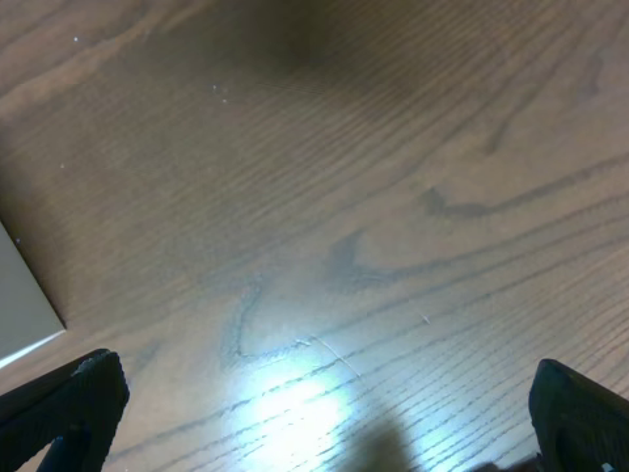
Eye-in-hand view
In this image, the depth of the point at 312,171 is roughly 11 in.
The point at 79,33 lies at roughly 11 in from the camera.
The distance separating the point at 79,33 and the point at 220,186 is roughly 6 in.
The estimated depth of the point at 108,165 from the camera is 11 in.
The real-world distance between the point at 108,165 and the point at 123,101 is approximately 2 in.
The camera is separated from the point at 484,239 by 11 in.
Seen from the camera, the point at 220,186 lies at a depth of 11 in.
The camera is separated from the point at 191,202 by 11 in.
